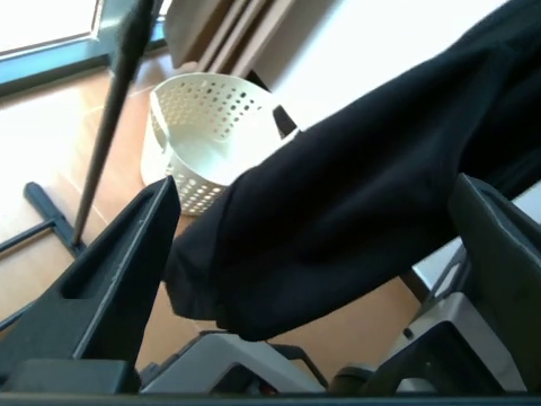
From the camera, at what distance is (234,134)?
4.192 feet

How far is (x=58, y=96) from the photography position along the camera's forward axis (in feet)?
3.793

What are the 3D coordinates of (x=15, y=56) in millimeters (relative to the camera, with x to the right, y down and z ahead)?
(-740, -425, 1088)

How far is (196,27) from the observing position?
120.2 centimetres

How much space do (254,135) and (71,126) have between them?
1.839 feet

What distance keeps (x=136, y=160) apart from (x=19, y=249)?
42.2 centimetres

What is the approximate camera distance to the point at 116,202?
3.684ft

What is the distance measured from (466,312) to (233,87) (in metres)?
0.936

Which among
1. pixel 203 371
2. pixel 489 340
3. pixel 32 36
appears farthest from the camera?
pixel 32 36

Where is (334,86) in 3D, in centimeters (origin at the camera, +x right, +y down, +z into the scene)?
(23.6, -43.2, 133.1)

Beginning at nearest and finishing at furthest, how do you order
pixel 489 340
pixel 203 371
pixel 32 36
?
1. pixel 489 340
2. pixel 203 371
3. pixel 32 36

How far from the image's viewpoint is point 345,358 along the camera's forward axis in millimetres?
1283

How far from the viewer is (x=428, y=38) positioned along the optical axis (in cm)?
106.7

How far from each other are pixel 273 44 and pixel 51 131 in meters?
0.820

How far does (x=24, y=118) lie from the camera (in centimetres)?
107.5

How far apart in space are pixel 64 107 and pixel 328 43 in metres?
0.885

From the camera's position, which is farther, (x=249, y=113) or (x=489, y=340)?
(x=249, y=113)

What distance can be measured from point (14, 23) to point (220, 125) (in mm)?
635

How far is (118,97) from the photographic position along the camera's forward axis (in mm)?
469

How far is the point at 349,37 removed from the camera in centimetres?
120.6

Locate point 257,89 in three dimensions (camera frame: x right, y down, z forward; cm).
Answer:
(-3.9, -35.2, 113.1)

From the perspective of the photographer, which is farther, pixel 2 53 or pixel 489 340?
pixel 2 53
